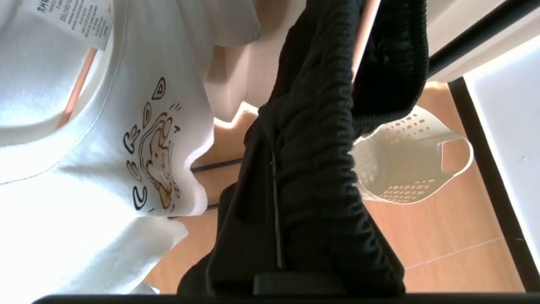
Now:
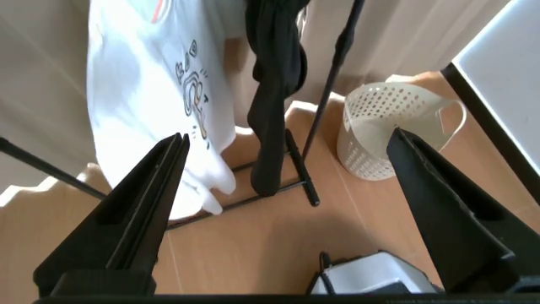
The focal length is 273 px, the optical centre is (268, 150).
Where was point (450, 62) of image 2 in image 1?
[460, 76]
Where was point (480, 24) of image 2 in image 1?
[507, 45]
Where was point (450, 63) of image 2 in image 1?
[461, 77]
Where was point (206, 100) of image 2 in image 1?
[177, 130]
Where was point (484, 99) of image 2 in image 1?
[485, 124]
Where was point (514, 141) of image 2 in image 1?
[502, 175]
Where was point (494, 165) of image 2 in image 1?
[476, 194]
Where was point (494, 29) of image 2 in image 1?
[520, 53]
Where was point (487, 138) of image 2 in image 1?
[476, 165]
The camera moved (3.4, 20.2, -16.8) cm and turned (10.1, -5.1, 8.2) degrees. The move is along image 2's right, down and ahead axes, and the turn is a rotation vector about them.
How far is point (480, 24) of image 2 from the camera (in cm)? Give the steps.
Match in image 1: (507, 45)
Lens distortion: small
Without the rotation = (507, 45) rotated by (-10.1, 5.1, -8.2) degrees = (521, 56)
Shift in x = 521 - 480 = 41 px
Pixels from centre = 521 - 268 = 253 px
Depth = (focal length * move right - pixels from centre * move ahead) / shift = (273 * 3.4 - 253 * (-16.8)) / 41 = (928.2 - (-4250.4)) / 41 = 5178.6 / 41 = 126.3 cm
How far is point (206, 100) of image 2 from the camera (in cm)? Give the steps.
Match in image 1: (177, 130)
Lens distortion: small
Without the rotation = (177, 130) rotated by (-10.1, 5.1, -8.2) degrees = (204, 189)
Shift in y = 189 - 100 = 89 px
Pixels from centre = 189 - 150 = 39 px
Depth = (focal length * move down - pixels from centre * move ahead) / shift = (273 * 20.2 - 39 * (-16.8)) / 89 = (5514.6 - (-655.2)) / 89 = 6169.8 / 89 = 69.3 cm
